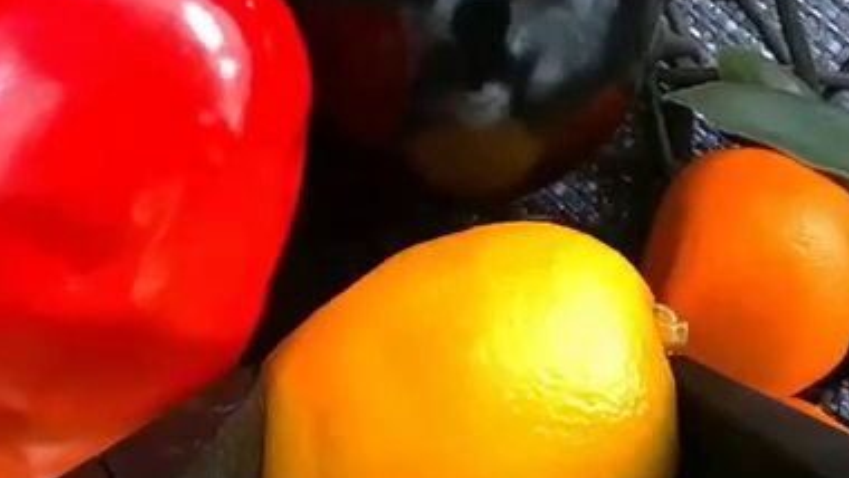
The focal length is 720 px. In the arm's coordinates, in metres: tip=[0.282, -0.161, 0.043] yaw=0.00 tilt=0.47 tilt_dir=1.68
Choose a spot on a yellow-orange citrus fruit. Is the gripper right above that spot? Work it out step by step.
Yellow-orange citrus fruit: pixel (463, 421)
Where the gripper would land: (468, 387)
Offset right in the image ≈ -0.002 m
Offset up in the image ≈ -0.002 m
Image right, in the arm's axes = (cos(yaw), sin(yaw)) = (cos(0.00), sin(0.00)) = (1.000, 0.000)
Image up, in the arm's axes = (-sin(yaw), cos(yaw)) = (0.000, 1.000)
Move = offset right × image right + offset up × image up = -0.002 × (1.000, 0.000) + (-0.002) × (0.000, 1.000) = (-0.002, -0.002) m
Goal = tip + move = (0.282, -0.161) + (-0.002, -0.002) = (0.280, -0.163) m
Length of the move = √((-0.002)² + (-0.002)²) = 0.003 m
Lined up (within 0.02 m)? 0.003 < 0.02, so yes
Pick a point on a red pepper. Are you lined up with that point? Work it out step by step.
Red pepper: pixel (30, 199)
Where the gripper would land: (468, 387)
Offset right in the image ≈ -0.050 m
Offset up in the image ≈ 0.023 m
Image right, in the arm's axes = (cos(yaw), sin(yaw)) = (cos(0.00), sin(0.00)) = (1.000, 0.000)
Image up, in the arm's axes = (-sin(yaw), cos(yaw)) = (0.000, 1.000)
Move = offset right × image right + offset up × image up = -0.050 × (1.000, 0.000) + 0.023 × (0.000, 1.000) = (-0.050, 0.023) m
Goal = tip + move = (0.282, -0.161) + (-0.050, 0.023) = (0.232, -0.138) m
Length of the move = √((-0.050)² + 0.023²) = 0.055 m
Lined up (within 0.02 m)? 0.055 ≥ 0.02, so no
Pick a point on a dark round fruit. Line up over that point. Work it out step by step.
Dark round fruit: pixel (463, 10)
Where the gripper would land: (468, 387)
Offset right in the image ≈ -0.002 m
Offset up in the image ≈ 0.049 m
Image right, in the arm's axes = (cos(yaw), sin(yaw)) = (cos(0.00), sin(0.00)) = (1.000, 0.000)
Image up, in the arm's axes = (-sin(yaw), cos(yaw)) = (0.000, 1.000)
Move = offset right × image right + offset up × image up = -0.002 × (1.000, 0.000) + 0.049 × (0.000, 1.000) = (-0.002, 0.049) m
Goal = tip + move = (0.282, -0.161) + (-0.002, 0.049) = (0.280, -0.112) m
Length of the move = √((-0.002)² + 0.049²) = 0.049 m
Lined up before moving (within 0.02 m)? 0.049 ≥ 0.02, so no
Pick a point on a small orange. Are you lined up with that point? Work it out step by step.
Small orange: pixel (765, 266)
Where the gripper would land: (468, 387)
Offset right in the image ≈ 0.044 m
Offset up in the image ≈ 0.018 m
Image right, in the arm's axes = (cos(yaw), sin(yaw)) = (cos(0.00), sin(0.00)) = (1.000, 0.000)
Image up, in the arm's axes = (-sin(yaw), cos(yaw)) = (0.000, 1.000)
Move = offset right × image right + offset up × image up = 0.044 × (1.000, 0.000) + 0.018 × (0.000, 1.000) = (0.044, 0.018) m
Goal = tip + move = (0.282, -0.161) + (0.044, 0.018) = (0.326, -0.143) m
Length of the move = √(0.044² + 0.018²) = 0.048 m
Lined up (within 0.02 m)? 0.048 ≥ 0.02, so no
